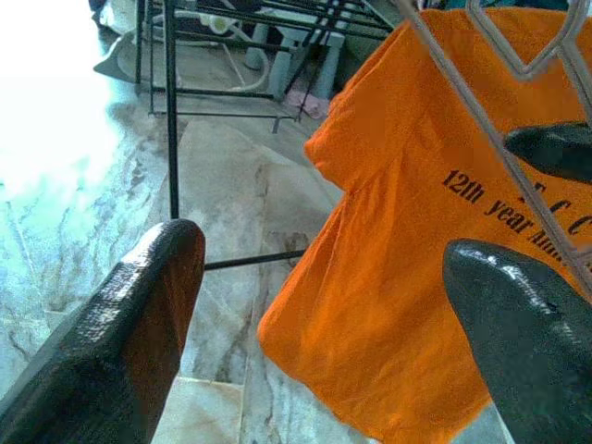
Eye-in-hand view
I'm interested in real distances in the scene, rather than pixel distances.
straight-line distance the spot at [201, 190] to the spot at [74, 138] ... 15.7 in.
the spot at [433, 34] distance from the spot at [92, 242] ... 33.2 in.
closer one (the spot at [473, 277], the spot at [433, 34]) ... The spot at [473, 277].
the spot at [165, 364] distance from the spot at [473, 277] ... 2.8 in.
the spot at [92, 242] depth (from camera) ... 34.6 in.
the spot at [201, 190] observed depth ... 42.9 in.
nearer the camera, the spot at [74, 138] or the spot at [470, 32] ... The spot at [470, 32].
